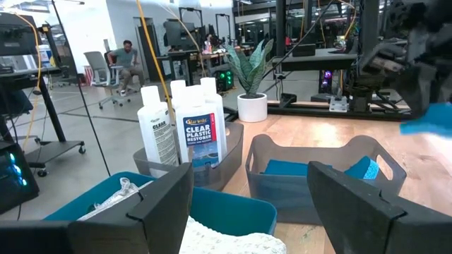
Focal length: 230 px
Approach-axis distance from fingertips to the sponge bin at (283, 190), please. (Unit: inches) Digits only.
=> 6.9
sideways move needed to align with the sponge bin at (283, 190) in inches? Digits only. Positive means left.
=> -2.6
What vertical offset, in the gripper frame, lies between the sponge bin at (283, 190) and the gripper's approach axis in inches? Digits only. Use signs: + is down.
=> 5.2
